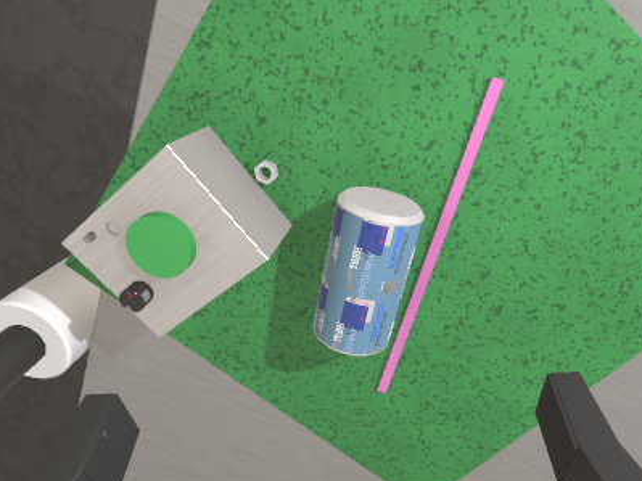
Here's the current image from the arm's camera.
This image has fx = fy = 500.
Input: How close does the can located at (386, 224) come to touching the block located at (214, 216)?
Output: About 0.037 m.
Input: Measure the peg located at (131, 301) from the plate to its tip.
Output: About 0.016 m.
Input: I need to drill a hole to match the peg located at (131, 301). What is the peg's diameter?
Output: About 0.019 m.
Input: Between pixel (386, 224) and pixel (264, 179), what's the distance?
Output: About 0.118 m.
